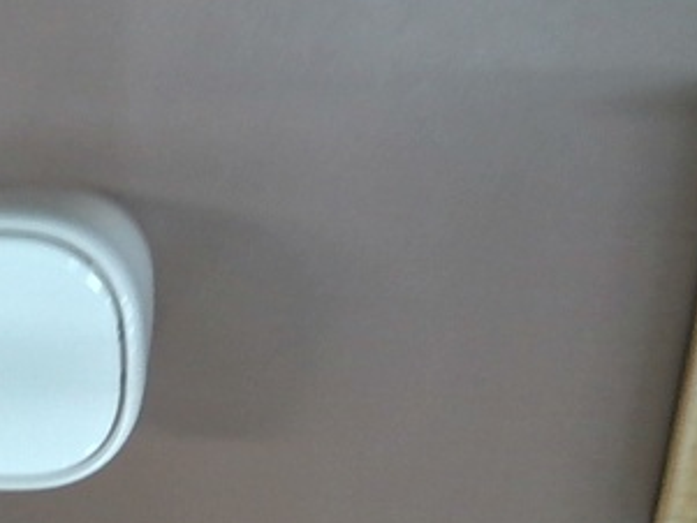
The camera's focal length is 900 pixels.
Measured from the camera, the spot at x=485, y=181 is 54.0 cm away.
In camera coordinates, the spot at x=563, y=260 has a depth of 55.7 cm.
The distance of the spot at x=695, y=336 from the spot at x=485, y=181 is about 15.8 cm.
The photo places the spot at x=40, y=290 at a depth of 38.2 cm.
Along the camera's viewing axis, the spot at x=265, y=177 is 52.2 cm out.
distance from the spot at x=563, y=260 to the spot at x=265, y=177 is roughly 18.6 cm
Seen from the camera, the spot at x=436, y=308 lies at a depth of 55.4 cm.
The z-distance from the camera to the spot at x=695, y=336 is 56.7 cm.
